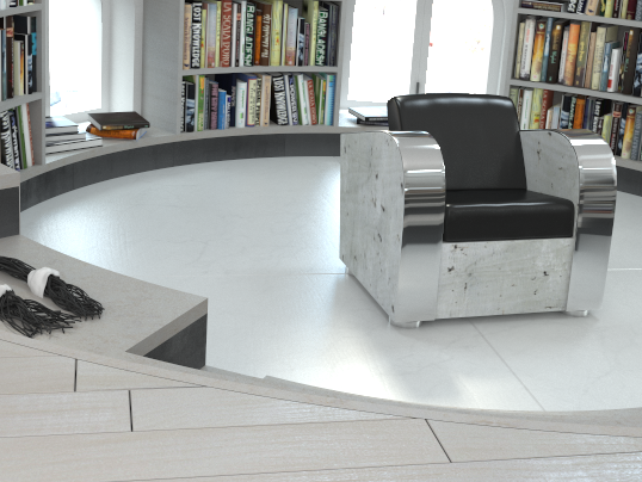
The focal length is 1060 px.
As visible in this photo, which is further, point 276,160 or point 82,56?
point 82,56

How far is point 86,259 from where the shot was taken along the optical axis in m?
4.17

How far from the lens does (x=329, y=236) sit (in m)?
4.62

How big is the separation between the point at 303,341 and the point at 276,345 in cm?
10

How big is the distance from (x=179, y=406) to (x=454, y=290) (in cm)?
218

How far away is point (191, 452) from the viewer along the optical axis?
4.99 feet

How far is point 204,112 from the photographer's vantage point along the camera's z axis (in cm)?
560

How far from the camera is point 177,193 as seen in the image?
5.08m

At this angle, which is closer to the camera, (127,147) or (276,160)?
(127,147)

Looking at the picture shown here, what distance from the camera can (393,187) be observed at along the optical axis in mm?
3637

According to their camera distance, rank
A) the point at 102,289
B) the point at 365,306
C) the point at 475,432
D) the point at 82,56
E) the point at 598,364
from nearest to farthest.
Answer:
the point at 475,432 → the point at 102,289 → the point at 598,364 → the point at 365,306 → the point at 82,56

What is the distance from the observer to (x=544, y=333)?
376 centimetres

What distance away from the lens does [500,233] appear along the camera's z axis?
370cm

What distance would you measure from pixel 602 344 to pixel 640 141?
216 centimetres

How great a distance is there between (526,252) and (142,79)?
2.70 meters

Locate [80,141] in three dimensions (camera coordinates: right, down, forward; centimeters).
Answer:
(-115, -48, 506)

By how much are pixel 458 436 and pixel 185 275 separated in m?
2.58

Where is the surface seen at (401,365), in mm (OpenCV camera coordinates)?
(260, 399, 3442)

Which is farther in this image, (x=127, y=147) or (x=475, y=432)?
(x=127, y=147)

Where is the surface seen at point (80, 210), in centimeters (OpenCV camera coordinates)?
(-108, -14, 474)

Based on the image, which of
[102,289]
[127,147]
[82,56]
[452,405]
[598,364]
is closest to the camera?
[102,289]

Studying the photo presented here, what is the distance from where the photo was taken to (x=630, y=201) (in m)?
5.46

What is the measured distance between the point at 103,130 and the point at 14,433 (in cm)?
390
